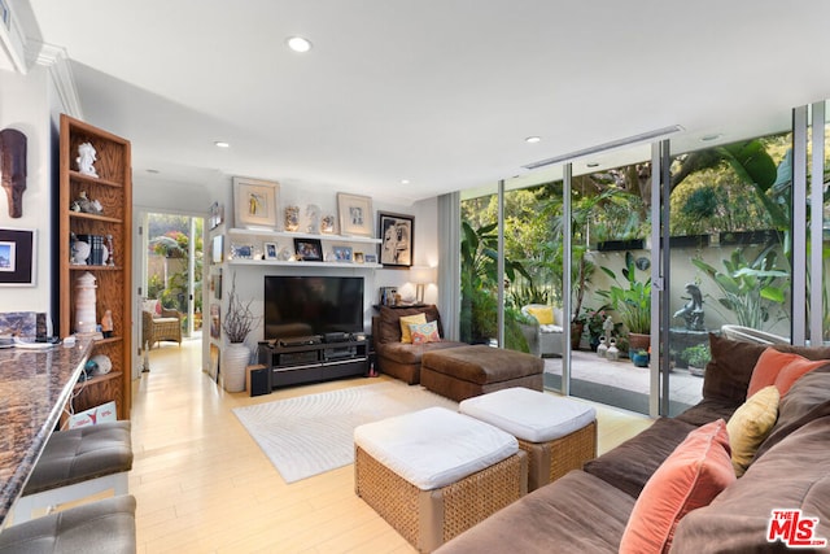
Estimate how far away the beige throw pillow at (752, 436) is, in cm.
134.5
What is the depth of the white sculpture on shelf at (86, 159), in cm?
250.4
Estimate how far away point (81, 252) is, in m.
2.498
